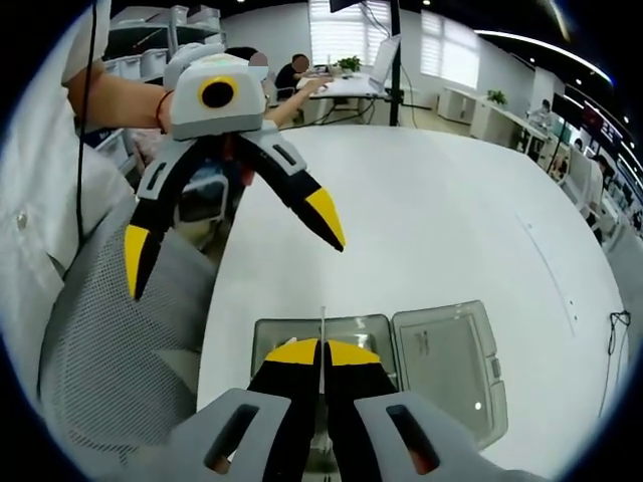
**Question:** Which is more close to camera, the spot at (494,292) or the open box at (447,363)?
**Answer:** The open box at (447,363).

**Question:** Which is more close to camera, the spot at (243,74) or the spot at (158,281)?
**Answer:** The spot at (243,74).

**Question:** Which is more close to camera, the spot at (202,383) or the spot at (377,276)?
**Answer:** The spot at (202,383).

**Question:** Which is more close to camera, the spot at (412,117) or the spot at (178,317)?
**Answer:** The spot at (178,317).

